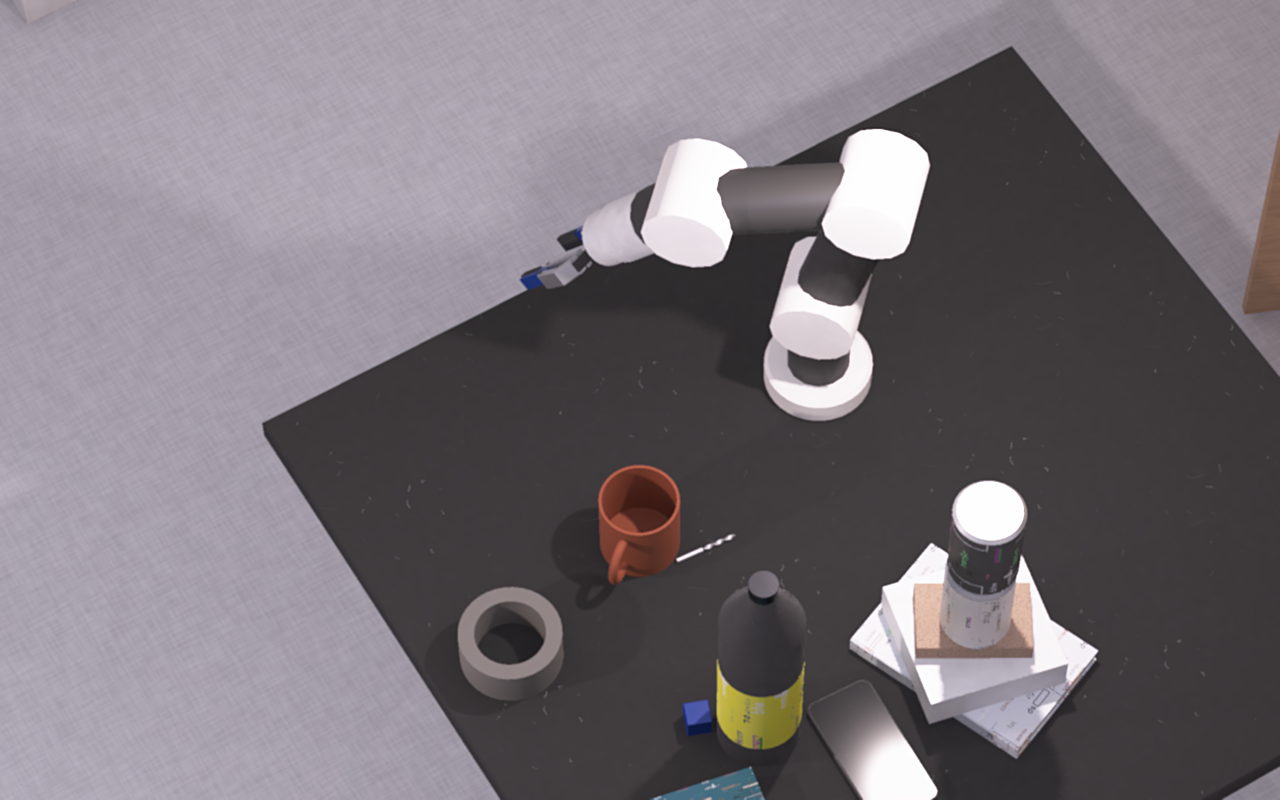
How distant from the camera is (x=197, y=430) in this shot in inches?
209.68

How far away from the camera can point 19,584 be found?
17.085ft

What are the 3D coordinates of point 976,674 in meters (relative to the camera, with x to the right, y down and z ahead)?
(0.349, 0.285, 4.256)

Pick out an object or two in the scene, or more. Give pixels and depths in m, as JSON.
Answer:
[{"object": "can", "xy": [986, 537], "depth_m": 4.062}]

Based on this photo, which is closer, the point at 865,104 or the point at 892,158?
the point at 892,158

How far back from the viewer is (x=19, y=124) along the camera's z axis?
5585 millimetres

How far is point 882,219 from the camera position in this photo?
414.9 cm

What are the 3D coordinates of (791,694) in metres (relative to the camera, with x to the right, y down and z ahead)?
(0.154, 0.299, 4.163)

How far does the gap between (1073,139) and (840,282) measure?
521 mm

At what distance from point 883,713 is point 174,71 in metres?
1.79

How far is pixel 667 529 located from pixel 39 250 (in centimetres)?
145.3

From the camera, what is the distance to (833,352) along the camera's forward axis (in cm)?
438.3

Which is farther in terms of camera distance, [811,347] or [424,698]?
[424,698]

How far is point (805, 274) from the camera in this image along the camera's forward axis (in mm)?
4330

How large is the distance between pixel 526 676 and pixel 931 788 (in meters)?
0.44

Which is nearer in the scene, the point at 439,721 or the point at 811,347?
the point at 811,347

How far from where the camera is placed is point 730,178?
4.20m

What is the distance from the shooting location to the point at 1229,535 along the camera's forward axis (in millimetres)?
4414
